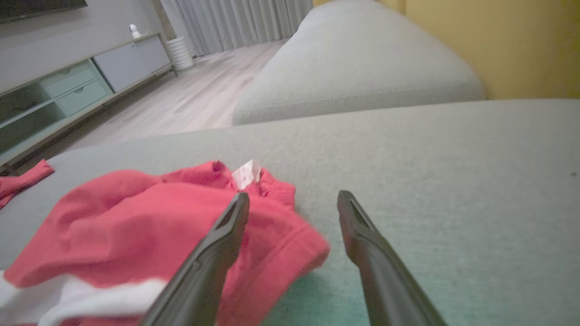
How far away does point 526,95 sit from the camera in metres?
0.372

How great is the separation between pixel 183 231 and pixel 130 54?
108.89 inches

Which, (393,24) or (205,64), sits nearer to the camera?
(393,24)

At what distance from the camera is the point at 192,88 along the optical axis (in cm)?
208.4

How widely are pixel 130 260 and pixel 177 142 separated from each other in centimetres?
25.7

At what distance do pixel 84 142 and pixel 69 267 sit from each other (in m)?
2.103

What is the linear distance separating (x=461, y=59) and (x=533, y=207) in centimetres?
47.1

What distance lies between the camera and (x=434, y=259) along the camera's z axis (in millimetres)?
134

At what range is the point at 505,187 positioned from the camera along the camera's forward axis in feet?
0.532

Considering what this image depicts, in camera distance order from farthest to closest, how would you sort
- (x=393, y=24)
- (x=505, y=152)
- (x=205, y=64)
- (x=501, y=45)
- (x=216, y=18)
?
(x=216, y=18) > (x=205, y=64) > (x=393, y=24) > (x=501, y=45) > (x=505, y=152)

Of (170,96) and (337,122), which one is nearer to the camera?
(337,122)

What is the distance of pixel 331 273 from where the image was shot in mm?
140

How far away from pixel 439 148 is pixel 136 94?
3.039 meters

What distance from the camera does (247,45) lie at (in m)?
3.304

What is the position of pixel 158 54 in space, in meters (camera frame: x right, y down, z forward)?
(-1.460, -1.406, 2.427)

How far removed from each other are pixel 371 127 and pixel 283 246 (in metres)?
0.204

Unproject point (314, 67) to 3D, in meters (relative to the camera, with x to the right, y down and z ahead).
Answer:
(0.060, -0.279, 0.543)

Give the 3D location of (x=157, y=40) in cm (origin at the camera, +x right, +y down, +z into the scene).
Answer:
(-147.0, -155.7, 241.8)

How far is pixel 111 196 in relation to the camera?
0.179 metres

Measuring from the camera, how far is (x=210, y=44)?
340.1 cm

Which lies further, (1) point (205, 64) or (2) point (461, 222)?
(1) point (205, 64)

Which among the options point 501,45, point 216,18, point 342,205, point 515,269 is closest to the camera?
point 342,205

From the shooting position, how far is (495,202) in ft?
0.506
